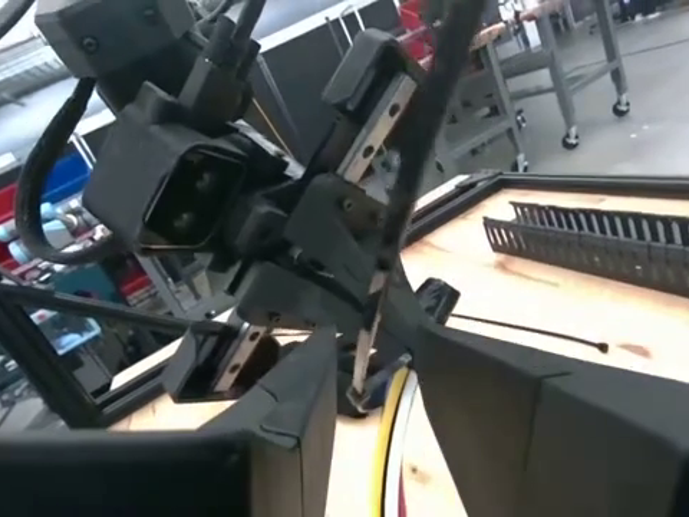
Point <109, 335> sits 2.6 metres from the camera.
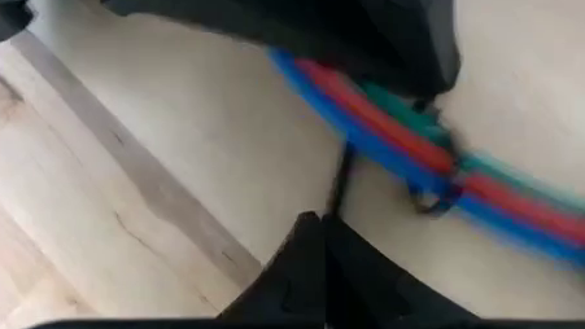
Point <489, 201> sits 0.1 metres from the camera.
